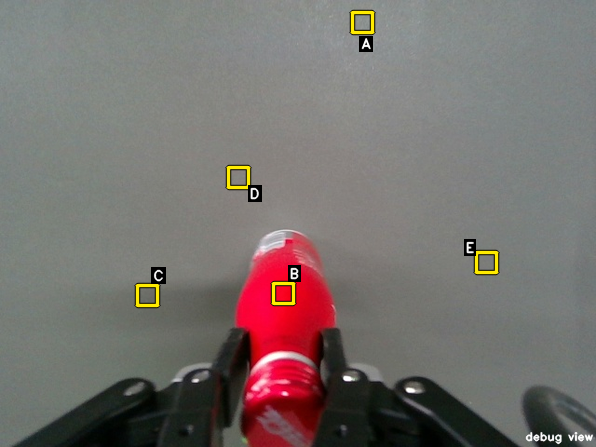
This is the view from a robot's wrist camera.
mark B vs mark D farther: mark D
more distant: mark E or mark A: mark E
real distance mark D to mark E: 21 centimeters
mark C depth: 29 centimeters
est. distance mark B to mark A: 21 centimeters
